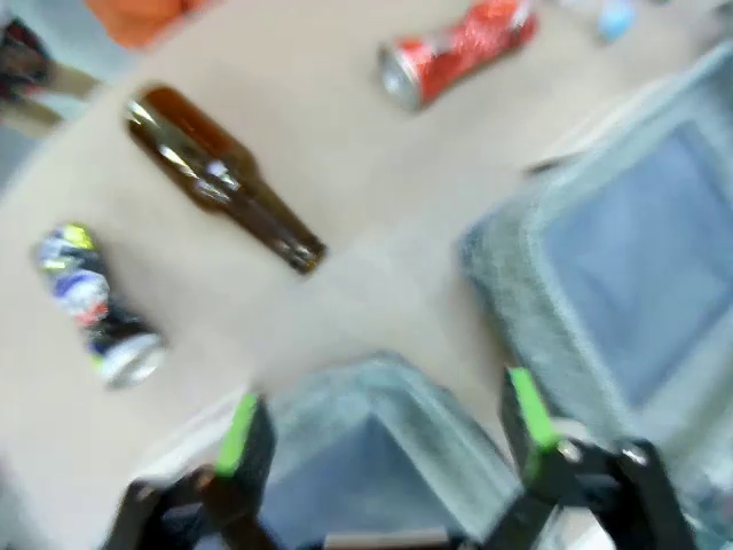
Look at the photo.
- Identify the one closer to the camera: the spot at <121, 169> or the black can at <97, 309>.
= black can at <97, 309>
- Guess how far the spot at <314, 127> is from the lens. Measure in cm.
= 30.8
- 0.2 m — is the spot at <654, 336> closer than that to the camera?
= No
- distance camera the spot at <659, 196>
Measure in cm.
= 28.4
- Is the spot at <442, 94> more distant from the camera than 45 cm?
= No
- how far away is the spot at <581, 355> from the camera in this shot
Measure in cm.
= 17.8
